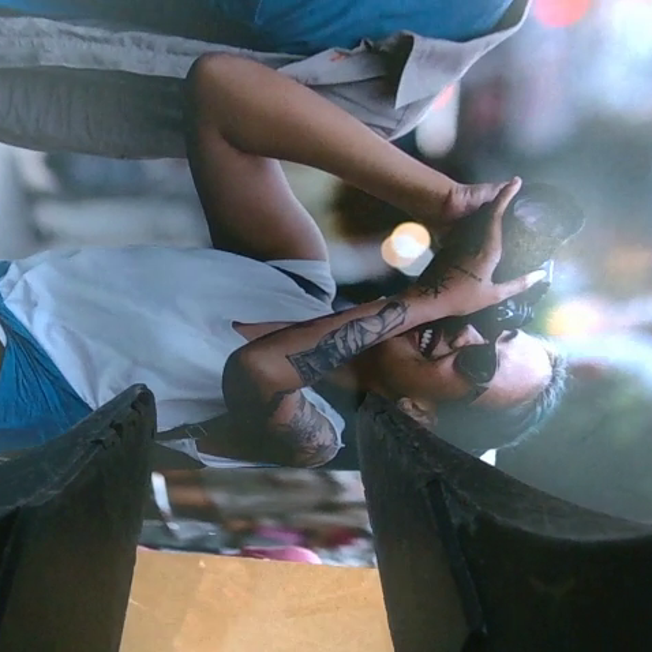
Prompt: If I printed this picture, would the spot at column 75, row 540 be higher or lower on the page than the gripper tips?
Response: The spot at column 75, row 540 is lower in the picture.

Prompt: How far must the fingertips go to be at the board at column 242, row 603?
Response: About 10.5 centimeters straight-line.

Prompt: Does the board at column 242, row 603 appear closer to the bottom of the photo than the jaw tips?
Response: Yes.

